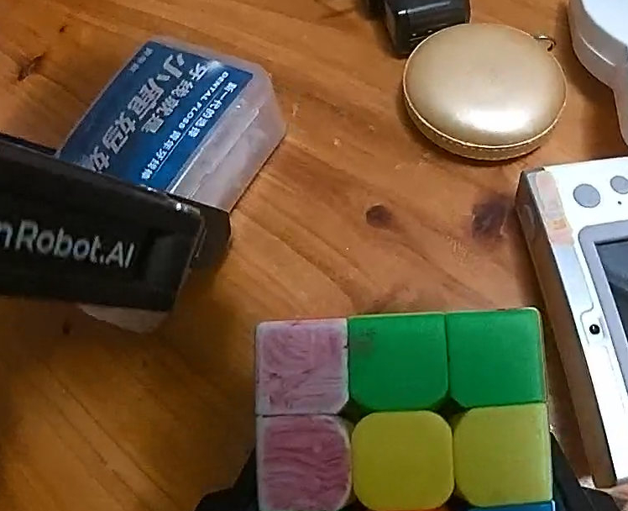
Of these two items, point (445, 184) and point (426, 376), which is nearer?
point (426, 376)

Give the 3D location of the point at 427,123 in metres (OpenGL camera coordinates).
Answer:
(0.033, 0.041, -0.152)

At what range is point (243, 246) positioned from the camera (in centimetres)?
16.3

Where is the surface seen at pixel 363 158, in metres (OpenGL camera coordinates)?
(0.015, 0.031, -0.163)

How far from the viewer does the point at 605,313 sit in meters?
0.108

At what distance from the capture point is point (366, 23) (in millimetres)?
184

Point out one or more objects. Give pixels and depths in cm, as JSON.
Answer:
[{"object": "colourful puzzle cube", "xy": [402, 449], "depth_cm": 8.2}]

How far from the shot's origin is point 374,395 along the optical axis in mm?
85

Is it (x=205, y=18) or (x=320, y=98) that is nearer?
(x=320, y=98)

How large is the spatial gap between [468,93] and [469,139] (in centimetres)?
1.5

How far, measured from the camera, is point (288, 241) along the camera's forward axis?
16.0 centimetres

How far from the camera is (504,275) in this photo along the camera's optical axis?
141 mm

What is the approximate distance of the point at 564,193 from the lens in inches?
4.88

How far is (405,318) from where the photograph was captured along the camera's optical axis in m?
0.088

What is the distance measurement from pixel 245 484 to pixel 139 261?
4.8 cm

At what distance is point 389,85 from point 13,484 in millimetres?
198
